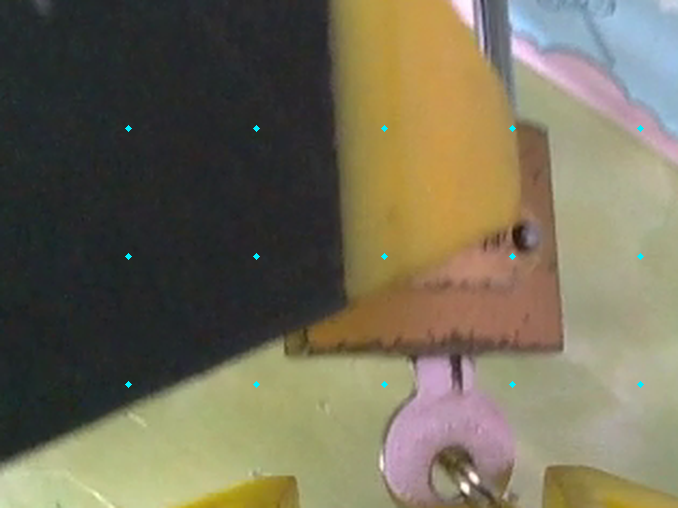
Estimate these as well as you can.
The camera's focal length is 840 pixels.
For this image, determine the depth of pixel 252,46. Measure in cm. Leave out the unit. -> 5.2
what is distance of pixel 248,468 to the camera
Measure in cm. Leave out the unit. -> 12.7
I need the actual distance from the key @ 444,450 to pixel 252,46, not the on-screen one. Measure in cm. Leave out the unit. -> 5.4
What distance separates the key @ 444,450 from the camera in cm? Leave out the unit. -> 9.1
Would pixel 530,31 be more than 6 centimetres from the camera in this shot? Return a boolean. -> True
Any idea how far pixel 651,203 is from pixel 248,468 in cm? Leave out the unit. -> 7.7
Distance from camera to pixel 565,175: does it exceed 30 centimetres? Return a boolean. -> False
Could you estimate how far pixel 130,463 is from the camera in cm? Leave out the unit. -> 12.8
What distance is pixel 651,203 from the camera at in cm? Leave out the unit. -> 13.7
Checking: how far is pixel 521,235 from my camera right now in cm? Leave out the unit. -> 8.8
